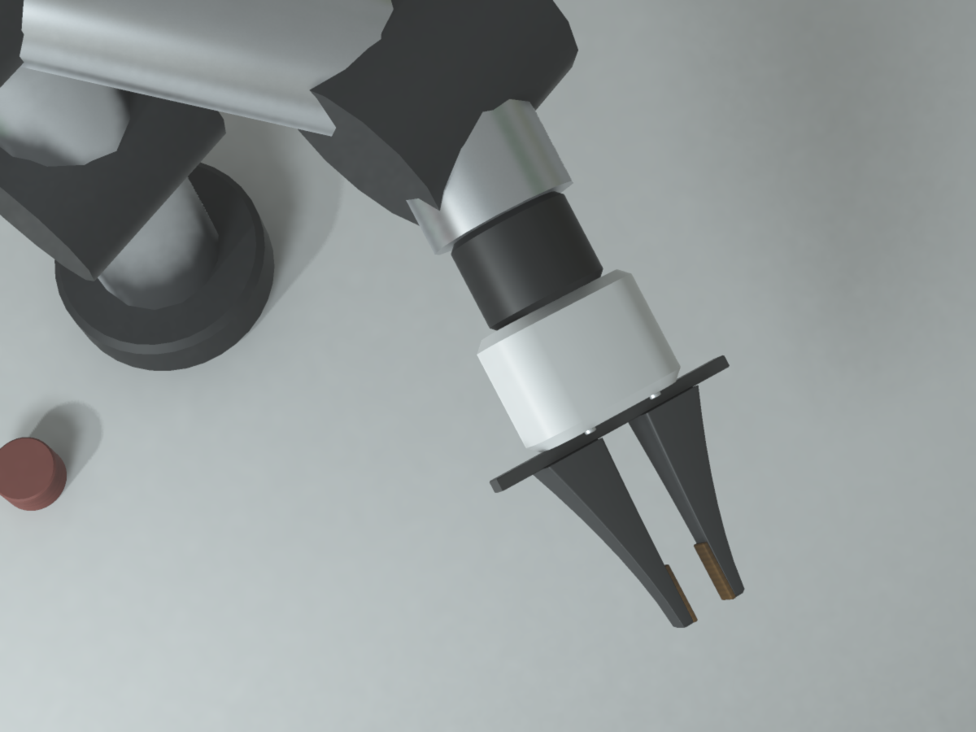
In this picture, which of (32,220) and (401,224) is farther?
(401,224)

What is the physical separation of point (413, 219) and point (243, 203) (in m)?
0.212

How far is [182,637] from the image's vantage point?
91.9 centimetres

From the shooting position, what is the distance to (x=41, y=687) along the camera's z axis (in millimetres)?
916

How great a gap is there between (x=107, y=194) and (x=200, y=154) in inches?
2.32

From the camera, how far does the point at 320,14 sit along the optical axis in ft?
2.356

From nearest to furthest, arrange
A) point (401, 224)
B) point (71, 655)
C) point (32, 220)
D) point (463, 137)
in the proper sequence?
1. point (463, 137)
2. point (32, 220)
3. point (71, 655)
4. point (401, 224)

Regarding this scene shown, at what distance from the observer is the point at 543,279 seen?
2.417 feet

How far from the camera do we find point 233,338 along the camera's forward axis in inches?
37.82

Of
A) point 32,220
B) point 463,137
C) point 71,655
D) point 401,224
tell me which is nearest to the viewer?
point 463,137

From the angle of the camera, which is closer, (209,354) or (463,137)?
(463,137)

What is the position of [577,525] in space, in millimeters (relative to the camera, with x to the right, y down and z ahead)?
(47, 84, 923)

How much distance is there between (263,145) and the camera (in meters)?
1.013

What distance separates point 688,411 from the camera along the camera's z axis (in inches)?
30.03

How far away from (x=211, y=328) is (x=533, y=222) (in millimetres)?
266

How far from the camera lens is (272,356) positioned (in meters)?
0.968

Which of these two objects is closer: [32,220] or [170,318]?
[32,220]

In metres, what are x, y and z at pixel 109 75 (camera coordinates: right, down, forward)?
(-0.155, -0.119, 0.714)

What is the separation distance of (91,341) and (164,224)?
0.132m

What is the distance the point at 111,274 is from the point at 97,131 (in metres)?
0.138

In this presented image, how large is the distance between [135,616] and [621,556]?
30.0 centimetres

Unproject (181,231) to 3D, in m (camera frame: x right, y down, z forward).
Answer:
(-0.156, -0.069, 0.892)

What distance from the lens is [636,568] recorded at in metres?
0.755
